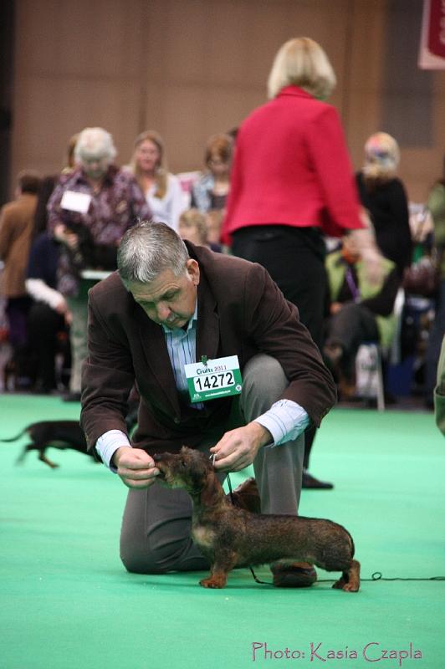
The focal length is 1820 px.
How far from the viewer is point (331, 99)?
69.8ft

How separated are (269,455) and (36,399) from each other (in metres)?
8.08

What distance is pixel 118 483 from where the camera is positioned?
6816 mm

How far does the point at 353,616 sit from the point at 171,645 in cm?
54

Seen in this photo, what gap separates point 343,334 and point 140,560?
7312mm

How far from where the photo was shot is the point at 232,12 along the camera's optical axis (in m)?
21.0

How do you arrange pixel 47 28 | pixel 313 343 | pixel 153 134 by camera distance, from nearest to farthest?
pixel 313 343 → pixel 153 134 → pixel 47 28

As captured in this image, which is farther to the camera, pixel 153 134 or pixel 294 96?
pixel 153 134

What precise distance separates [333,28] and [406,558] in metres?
16.9

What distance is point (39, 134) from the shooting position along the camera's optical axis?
21071 millimetres

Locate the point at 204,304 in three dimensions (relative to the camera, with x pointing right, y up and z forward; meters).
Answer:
(-0.04, 0.07, 4.12)

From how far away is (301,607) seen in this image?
12.5 feet

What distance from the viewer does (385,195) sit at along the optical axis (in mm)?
11951

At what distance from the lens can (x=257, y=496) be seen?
14.5 feet

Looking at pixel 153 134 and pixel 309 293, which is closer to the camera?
pixel 309 293

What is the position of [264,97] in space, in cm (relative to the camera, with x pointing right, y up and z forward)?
(50, 278, 2137)

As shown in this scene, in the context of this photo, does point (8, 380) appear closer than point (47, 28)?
Yes

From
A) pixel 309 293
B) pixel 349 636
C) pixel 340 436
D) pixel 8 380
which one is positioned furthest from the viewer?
pixel 8 380

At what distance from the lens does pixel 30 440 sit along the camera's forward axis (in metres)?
7.28

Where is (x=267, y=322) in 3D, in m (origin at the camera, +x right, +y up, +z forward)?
(0.10, 0.03, 4.20)

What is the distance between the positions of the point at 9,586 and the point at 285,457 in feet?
2.25

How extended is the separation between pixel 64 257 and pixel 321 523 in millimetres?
6694

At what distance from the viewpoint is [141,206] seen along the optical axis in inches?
398
